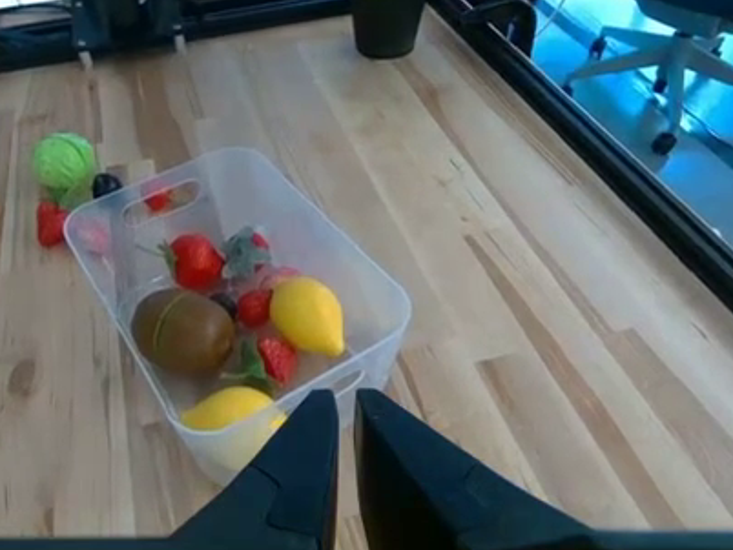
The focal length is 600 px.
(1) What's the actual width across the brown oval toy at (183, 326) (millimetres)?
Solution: about 48 mm
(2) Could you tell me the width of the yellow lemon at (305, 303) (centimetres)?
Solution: about 4.1 cm
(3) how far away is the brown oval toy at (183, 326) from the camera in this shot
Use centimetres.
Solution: about 35.5 cm
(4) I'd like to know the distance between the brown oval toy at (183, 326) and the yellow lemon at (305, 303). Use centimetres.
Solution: about 7.7 cm
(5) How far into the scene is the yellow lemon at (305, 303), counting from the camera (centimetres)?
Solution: about 33.1 cm
